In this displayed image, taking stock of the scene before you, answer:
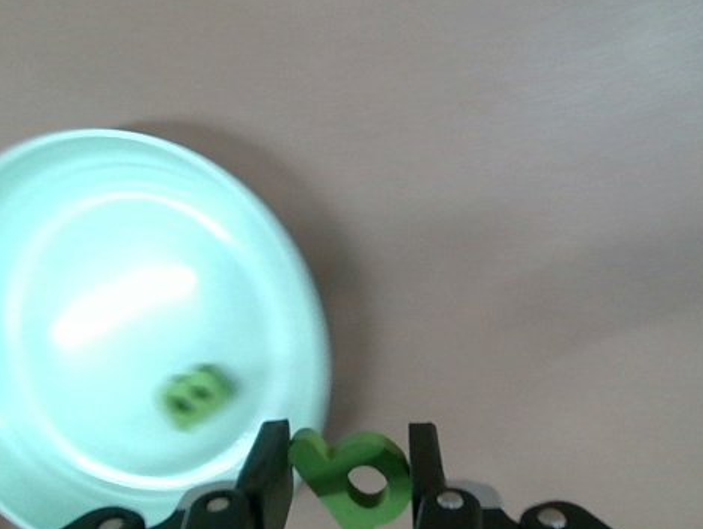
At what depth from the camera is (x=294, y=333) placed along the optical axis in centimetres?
26.2

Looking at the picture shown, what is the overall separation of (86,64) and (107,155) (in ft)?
0.165

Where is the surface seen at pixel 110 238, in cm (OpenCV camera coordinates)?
(-11.4, -1.2, 28.2)

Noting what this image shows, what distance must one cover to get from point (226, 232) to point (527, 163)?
137mm

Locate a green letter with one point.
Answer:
(351, 475)

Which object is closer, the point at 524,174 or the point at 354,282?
the point at 524,174

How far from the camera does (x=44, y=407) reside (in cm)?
30.3

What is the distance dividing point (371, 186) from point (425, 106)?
0.042 metres

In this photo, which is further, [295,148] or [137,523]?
[295,148]

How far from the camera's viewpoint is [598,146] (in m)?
0.236

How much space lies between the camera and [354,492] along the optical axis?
154 millimetres

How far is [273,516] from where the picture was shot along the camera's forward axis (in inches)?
5.37

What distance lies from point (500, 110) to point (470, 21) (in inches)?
1.56

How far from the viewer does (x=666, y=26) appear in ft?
0.734

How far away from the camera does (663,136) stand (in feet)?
0.756

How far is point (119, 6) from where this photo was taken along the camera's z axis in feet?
0.883

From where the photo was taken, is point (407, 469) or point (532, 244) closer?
point (407, 469)

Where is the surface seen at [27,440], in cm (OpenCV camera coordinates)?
(-16.0, 8.7, 30.2)
